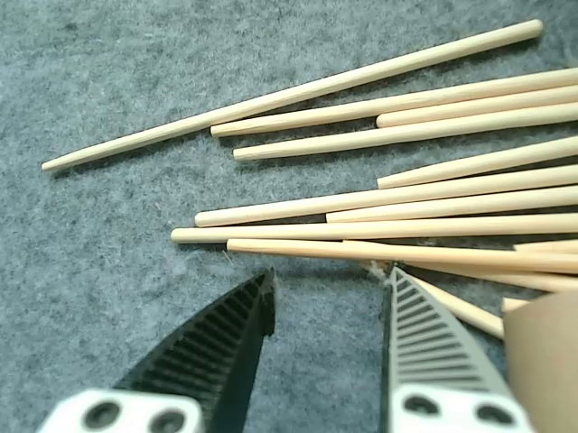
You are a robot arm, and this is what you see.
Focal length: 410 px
the wooden chopsticks at 406,193 camera range: 133 millimetres.
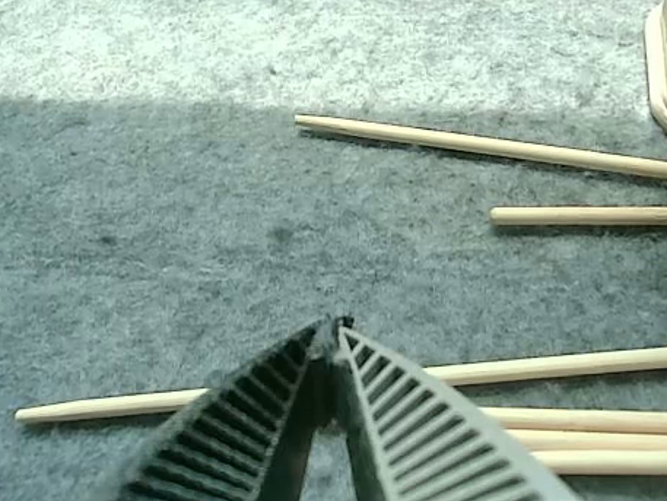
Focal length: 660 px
pixel 575,441 camera range: 167 millimetres.
